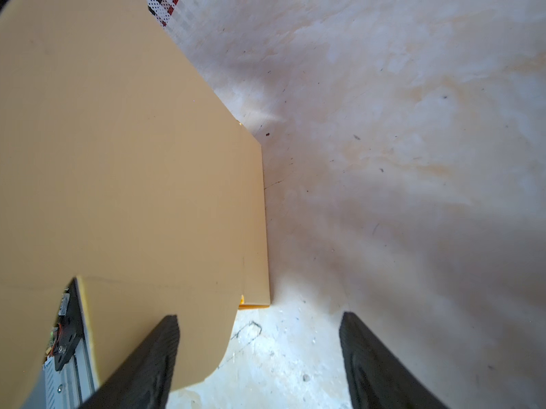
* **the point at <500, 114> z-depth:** 14.3 cm
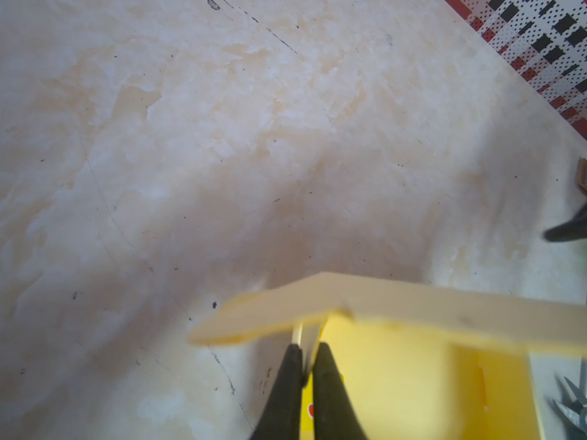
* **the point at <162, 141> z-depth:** 21.1 cm
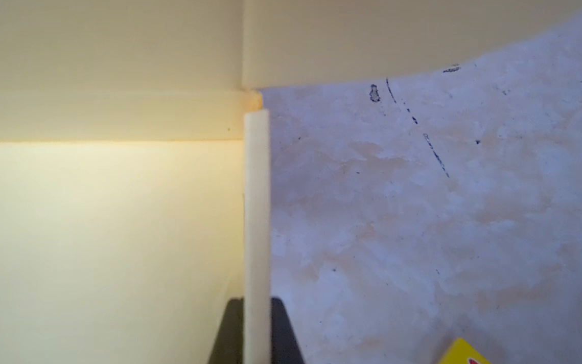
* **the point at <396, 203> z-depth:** 30.1 cm
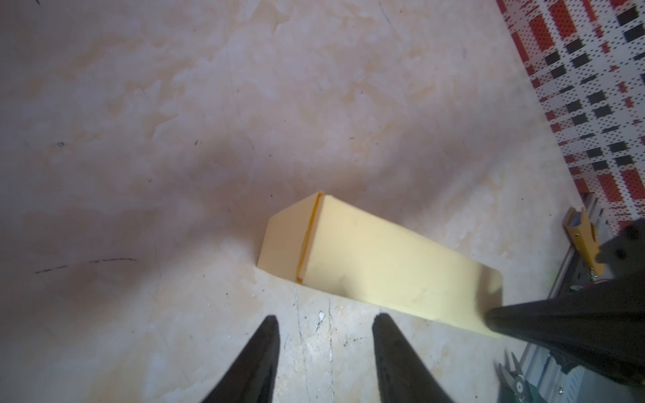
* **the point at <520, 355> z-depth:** 32.1 cm
